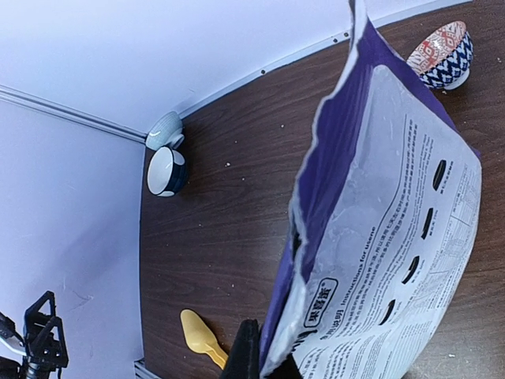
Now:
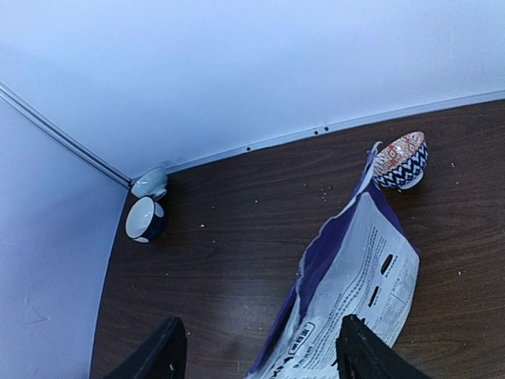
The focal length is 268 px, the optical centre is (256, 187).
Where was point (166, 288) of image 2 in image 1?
[202, 240]
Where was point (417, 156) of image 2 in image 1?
[463, 48]
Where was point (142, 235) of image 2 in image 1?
[166, 189]
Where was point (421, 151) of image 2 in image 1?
[466, 41]
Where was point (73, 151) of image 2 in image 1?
[79, 123]
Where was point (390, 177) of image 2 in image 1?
[434, 74]
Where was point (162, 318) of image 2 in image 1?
[202, 274]
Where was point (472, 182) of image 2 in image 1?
out of view
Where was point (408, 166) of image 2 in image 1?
[454, 59]
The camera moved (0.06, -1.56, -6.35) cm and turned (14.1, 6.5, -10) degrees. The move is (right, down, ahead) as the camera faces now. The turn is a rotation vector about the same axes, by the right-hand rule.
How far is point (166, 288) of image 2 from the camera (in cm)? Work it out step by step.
Same point in image 1: (202, 240)
Lens distortion: too large to triangulate
Depth ≈ 54.9 cm
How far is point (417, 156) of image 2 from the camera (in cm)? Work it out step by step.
Same point in image 1: (463, 48)
Lens distortion: too large to triangulate
Depth ≈ 33.6 cm
